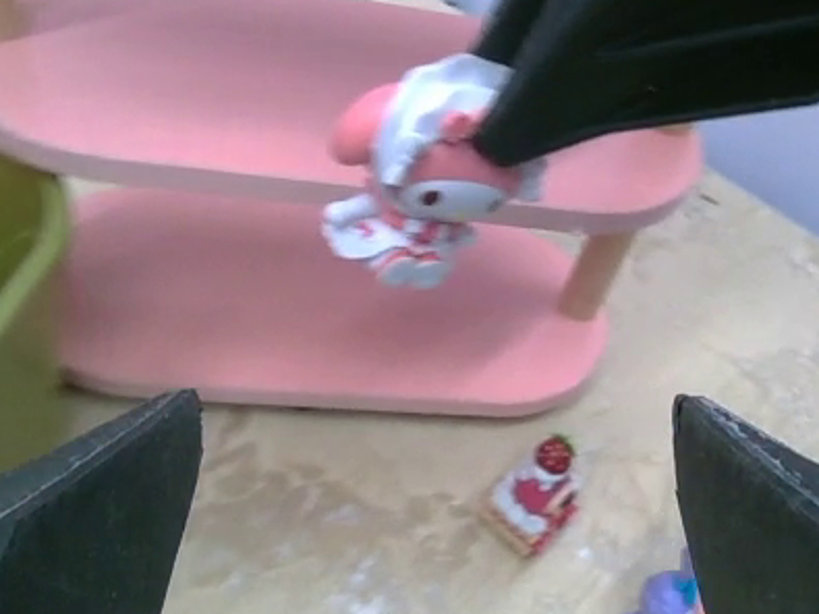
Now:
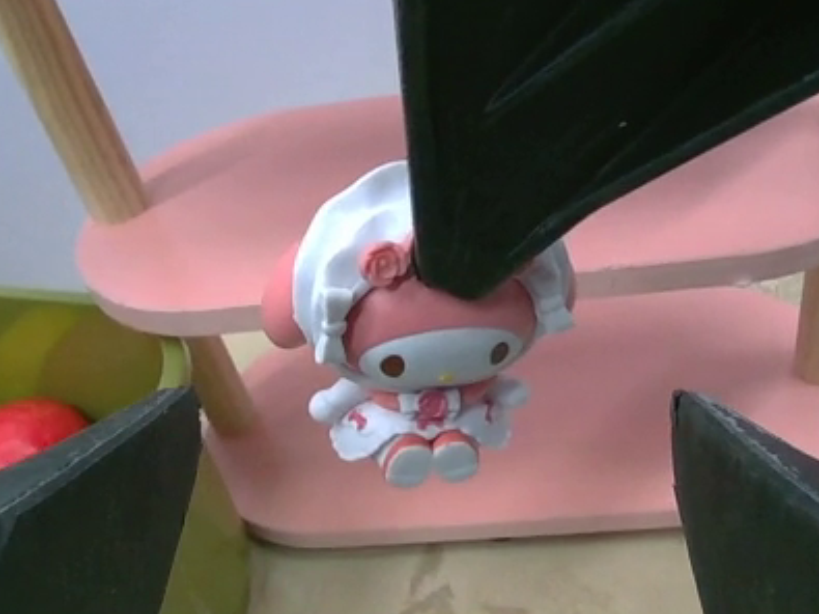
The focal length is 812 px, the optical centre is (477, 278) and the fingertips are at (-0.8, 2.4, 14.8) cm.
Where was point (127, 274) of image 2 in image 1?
[11, 100]
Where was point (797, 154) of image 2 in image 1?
[622, 143]
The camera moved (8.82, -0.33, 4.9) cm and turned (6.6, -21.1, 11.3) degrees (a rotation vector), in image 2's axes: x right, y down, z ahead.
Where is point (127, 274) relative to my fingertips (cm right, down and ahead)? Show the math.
In image 1: (11, 100)
Lens distortion: small
Without the rotation = (11, 100) rotated by (-6.6, 21.1, -11.3) degrees = (341, 267)
Disparity in x = 341 - 127 = 214 px
Pixels from centre = 341 - 477 = -136 px
Depth = (focal length × move right - pixels from centre × move ahead) / disparity = (812 × 8.82 - (-136) × 4.9) / 214 = (7161.84 - (-666.4)) / 214 = 7828.24 / 214 = 36.6 cm
Right of the camera = (x - centre x) × depth / focal length = (127 - 477) × 36.6 / 812 = -15.8 cm
Down from the camera = (y - centre y) × depth / focal length = (274 - 278) × 36.6 / 812 = -0.2 cm
Offset = (right, down, depth) - fingertips = (-15.8, -0.2, 36.6) - (-0.8, 2.4, 14.8) = (-15.0, -2.6, 21.8) cm
Would the fingertips close on that exact spot? no
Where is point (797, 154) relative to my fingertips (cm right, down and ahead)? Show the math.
In image 1: (622, 143)
Lens distortion: small
Without the rotation = (622, 143) rotated by (-6.6, 21.1, -11.3) degrees = (936, 165)
Disparity in x = 936 - 797 = 139 px
Pixels from centre = 936 - 477 = 459 px
Depth = (focal length × move right - pixels from centre × move ahead) / disparity = (812 × 8.82 - 459 × 4.9) / 139 = (7161.84 - 2249.1) / 139 = 4912.74 / 139 = 35.3 cm
Right of the camera = (x - centre x) × depth / focal length = (797 - 477) × 35.3 / 812 = 13.9 cm
Down from the camera = (y - centre y) × depth / focal length = (154 - 278) × 35.3 / 812 = -5.4 cm
Offset = (right, down, depth) - fingertips = (13.9, -5.4, 35.3) - (-0.8, 2.4, 14.8) = (14.7, -7.8, 20.5) cm
Would the fingertips close on that exact spot? no
